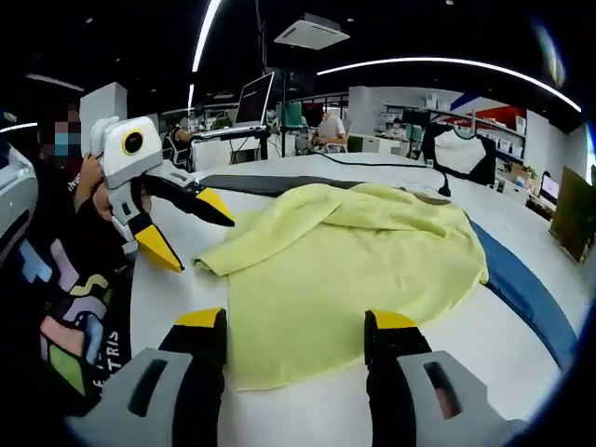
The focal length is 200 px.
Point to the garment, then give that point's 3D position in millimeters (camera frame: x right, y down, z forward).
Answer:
[345, 256], at (48, 33, 186)

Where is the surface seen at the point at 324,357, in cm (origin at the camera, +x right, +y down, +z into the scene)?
(1.7, 8.0, 9.6)

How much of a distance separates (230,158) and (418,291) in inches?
85.69

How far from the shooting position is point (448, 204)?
0.27 m

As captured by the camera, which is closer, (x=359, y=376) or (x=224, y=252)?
(x=359, y=376)

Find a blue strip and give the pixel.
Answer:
[522,290]

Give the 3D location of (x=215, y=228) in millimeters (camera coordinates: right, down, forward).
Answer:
(-104, 8, 239)

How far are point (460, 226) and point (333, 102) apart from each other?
741.5cm

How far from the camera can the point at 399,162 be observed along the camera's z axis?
76.1 cm

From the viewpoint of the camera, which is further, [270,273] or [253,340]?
[270,273]

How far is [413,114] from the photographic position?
2.86 m

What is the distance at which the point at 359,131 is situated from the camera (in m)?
5.94

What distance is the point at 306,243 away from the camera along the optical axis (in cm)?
20.5

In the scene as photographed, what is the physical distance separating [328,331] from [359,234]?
134 millimetres

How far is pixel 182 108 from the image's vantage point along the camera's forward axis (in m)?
4.78

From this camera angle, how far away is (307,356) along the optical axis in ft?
0.32

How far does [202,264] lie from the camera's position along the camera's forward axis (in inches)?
6.26

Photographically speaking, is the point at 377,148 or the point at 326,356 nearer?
the point at 326,356

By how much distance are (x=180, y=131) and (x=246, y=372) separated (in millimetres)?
3389

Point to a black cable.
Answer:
(391,165)
